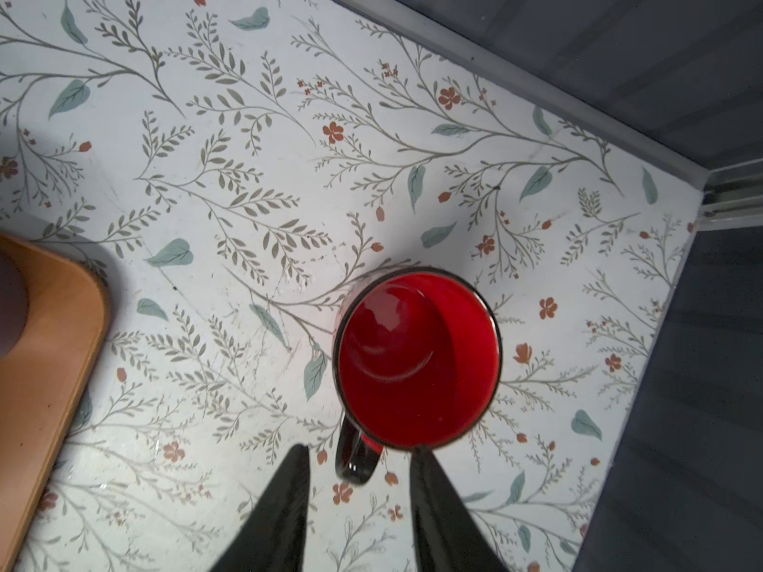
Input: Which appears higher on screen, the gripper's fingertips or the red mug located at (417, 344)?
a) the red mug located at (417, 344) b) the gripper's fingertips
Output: a) the red mug located at (417, 344)
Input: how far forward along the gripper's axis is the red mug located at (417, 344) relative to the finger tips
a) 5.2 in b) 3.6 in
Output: a) 5.2 in
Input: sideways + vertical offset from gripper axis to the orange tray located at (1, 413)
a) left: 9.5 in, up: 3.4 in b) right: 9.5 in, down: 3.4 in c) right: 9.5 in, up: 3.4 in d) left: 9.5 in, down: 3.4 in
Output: d) left: 9.5 in, down: 3.4 in
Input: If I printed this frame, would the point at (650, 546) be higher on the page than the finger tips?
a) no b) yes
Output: a) no
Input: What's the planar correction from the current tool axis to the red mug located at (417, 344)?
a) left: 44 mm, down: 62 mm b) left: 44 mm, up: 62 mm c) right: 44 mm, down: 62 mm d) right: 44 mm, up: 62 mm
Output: c) right: 44 mm, down: 62 mm
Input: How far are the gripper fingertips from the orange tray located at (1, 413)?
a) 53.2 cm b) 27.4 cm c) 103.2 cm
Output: b) 27.4 cm
